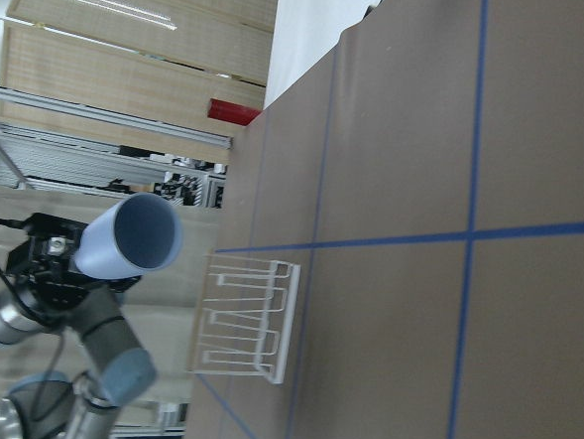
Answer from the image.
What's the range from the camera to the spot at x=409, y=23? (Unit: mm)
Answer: 602 mm
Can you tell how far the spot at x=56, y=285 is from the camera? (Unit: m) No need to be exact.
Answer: 0.53 m
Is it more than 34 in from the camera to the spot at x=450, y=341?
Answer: No
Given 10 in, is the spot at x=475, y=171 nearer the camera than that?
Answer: No
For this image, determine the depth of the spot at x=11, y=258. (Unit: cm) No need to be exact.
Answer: 54 cm
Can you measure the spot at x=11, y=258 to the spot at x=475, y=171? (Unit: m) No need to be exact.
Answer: 0.53 m
